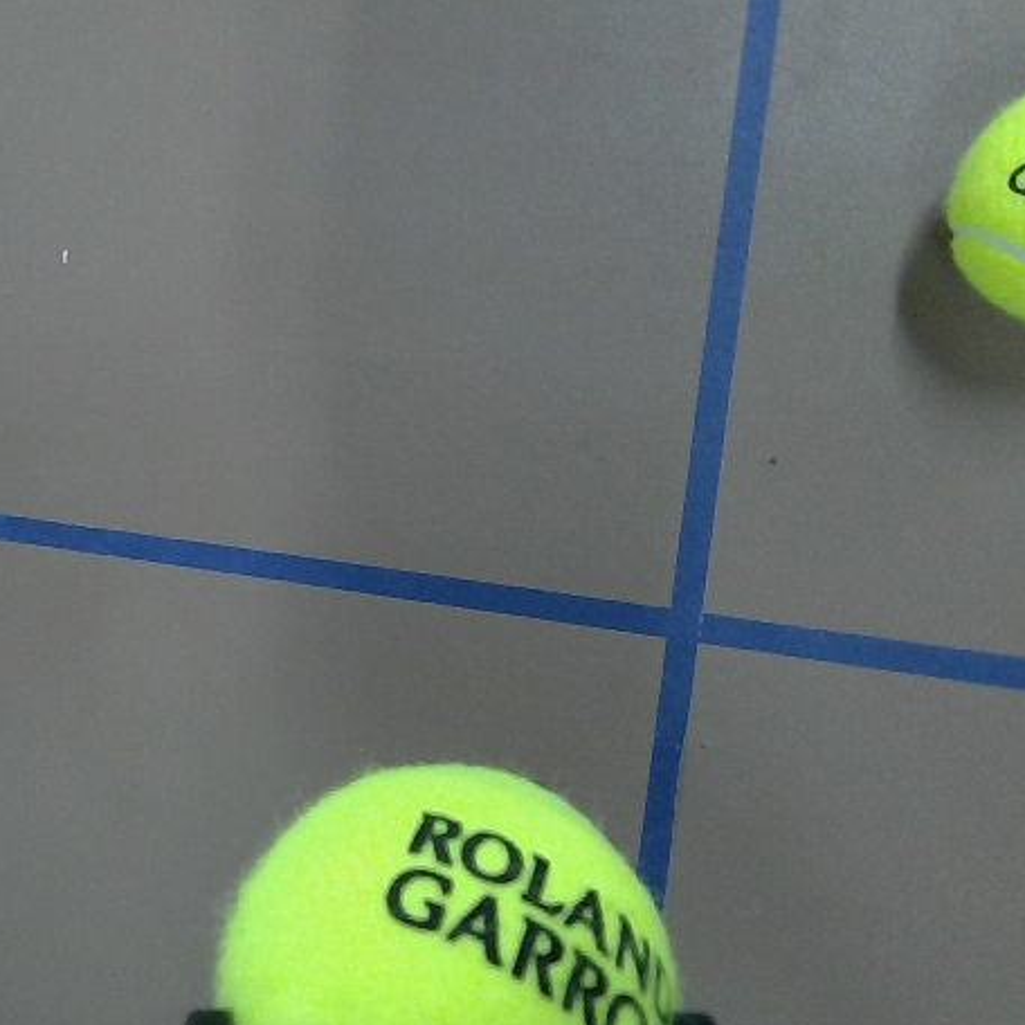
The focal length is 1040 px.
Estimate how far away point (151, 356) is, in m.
0.392
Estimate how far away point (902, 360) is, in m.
0.330
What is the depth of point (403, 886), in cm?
13.8
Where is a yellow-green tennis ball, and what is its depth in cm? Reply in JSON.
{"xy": [441, 900], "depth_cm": 13.5}
